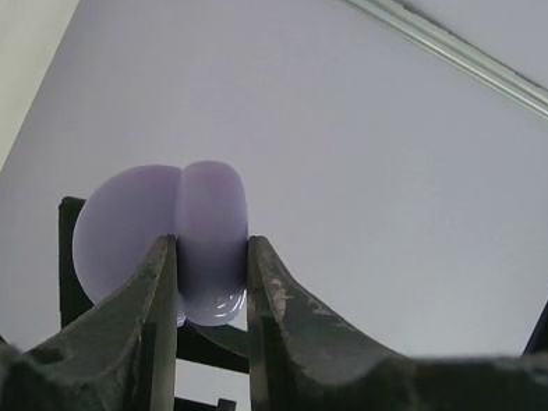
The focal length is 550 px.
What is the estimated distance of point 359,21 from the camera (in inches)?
32.51

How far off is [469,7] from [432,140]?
214 mm

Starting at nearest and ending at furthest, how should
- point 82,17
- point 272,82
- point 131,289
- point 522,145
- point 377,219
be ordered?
point 131,289 < point 82,17 < point 272,82 < point 377,219 < point 522,145

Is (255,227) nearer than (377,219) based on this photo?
Yes

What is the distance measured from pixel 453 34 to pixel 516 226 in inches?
13.58

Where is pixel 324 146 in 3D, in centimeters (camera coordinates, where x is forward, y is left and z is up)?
(83.7, -7.5, 9.0)

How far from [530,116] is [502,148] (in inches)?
2.91

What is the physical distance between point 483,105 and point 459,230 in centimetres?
20.8

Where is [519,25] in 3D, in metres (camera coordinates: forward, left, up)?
(0.753, -0.331, 0.244)

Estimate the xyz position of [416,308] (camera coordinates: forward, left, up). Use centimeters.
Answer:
(92.4, -23.0, -16.7)

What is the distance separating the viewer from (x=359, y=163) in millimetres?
858

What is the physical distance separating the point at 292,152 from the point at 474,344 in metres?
0.47

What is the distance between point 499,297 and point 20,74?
833 mm

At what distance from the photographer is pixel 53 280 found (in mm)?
746

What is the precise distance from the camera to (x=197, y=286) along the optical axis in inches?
5.59

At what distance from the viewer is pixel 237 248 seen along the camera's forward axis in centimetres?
14.3

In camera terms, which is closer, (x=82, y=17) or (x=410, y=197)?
(x=82, y=17)

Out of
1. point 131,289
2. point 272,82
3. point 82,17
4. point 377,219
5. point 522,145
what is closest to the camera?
point 131,289

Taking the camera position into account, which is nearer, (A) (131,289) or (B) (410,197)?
(A) (131,289)

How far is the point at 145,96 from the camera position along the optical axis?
74.7 centimetres

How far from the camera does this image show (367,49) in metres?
0.84

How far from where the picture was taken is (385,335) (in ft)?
3.00

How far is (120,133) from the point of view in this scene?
74.4cm
